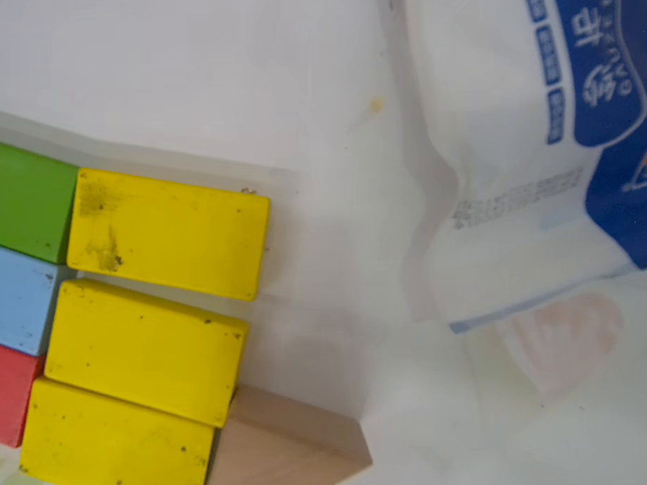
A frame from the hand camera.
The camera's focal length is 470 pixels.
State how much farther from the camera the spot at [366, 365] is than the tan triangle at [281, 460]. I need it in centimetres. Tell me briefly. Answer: Around 3.1 centimeters deeper.
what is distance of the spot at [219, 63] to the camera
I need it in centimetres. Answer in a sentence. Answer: I'd say 15.6 centimeters.
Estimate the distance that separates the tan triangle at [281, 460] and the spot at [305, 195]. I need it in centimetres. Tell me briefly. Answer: 7.7 centimeters or so.
